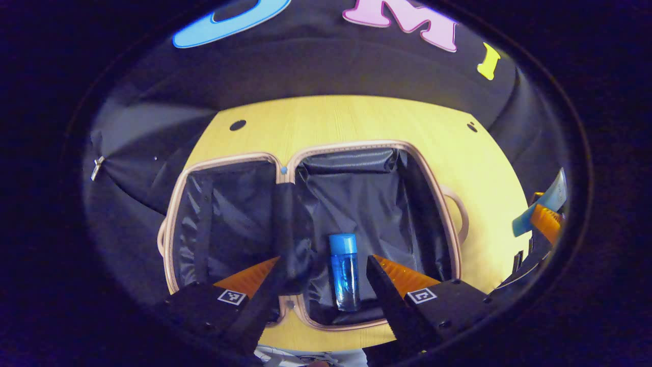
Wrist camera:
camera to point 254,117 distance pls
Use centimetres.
42.9 centimetres
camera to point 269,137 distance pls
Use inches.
15.1 inches
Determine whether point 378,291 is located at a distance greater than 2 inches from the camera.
Yes
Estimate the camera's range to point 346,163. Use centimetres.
27.6 centimetres
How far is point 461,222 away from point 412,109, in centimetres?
42.2 centimetres
